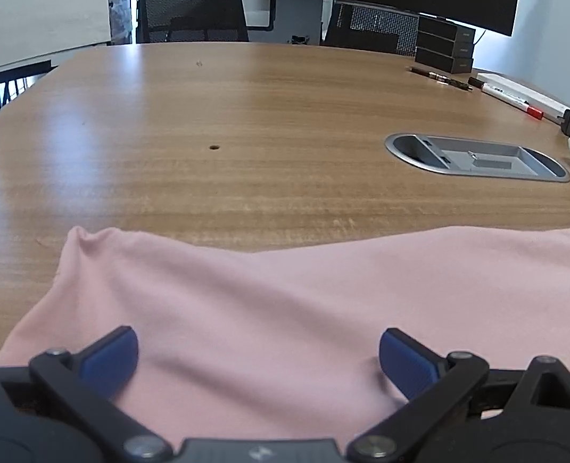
Find the depth of the pink garment at pixel [313, 308]. A rough figure will do.
=> 159mm
From the wooden table at pixel [206, 127], how far is the spot at pixel [471, 75]? A rough figure will do.
=> 597mm
Estimate, in the real 3D scene, the distance from the spot at pixel [280, 273] to the pink garment at pixel [313, 308]. A rough figure will do.
=> 25mm
what's the gap in depth from the spot at pixel [280, 273] to the wooden table at pixel [206, 127]
A rough figure will do.
=> 149mm
distance from camera to the spot at pixel [204, 281]? A rough figure will do.
=> 166mm
How far are the spot at pixel [204, 281] and the spot at pixel [254, 251] from each other? A rough figure will do.
=> 38mm
Please tell me the depth of the spot at pixel [254, 251] as seen from the camera. A rough figure will do.
=> 197mm
Which one is deeper in the image, the spot at pixel [76, 4] or the spot at pixel [567, 390]?
=> The spot at pixel [76, 4]
